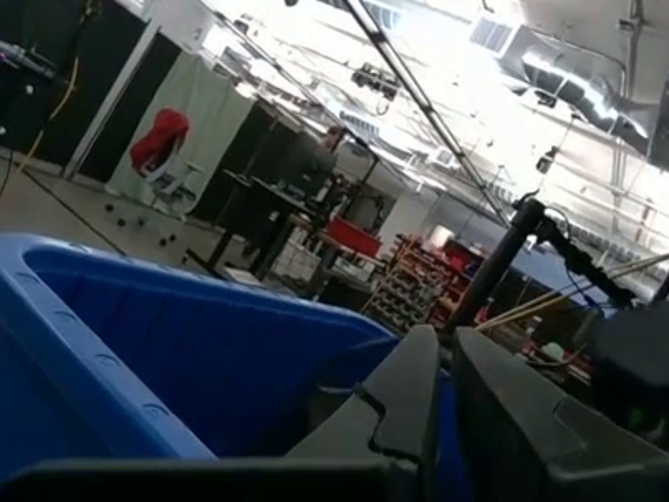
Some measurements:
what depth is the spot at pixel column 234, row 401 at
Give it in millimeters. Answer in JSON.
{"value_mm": 446}
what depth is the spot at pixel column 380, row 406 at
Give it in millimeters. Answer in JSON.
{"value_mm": 69}
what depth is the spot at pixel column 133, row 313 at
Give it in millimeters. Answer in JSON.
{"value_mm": 336}
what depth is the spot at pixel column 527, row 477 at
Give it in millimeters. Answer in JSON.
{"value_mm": 60}
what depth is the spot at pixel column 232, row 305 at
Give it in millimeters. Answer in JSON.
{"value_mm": 402}
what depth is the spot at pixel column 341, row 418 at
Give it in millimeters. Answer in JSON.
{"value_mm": 67}
